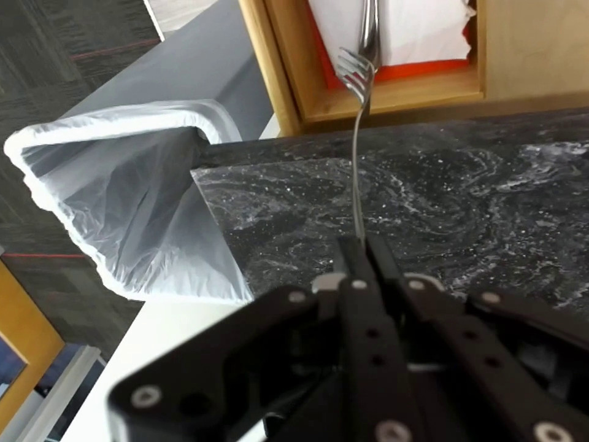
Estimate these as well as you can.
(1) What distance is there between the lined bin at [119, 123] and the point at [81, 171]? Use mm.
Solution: Roughly 233mm in a straight line.
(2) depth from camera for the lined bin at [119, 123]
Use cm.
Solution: The camera is 58.2cm from the lined bin at [119, 123].
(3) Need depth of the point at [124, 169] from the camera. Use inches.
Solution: I'd estimate 33.3in.
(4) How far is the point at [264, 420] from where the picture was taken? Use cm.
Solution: Roughly 11.1cm.
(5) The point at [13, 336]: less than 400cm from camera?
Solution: yes
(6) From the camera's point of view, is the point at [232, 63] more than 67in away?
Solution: no
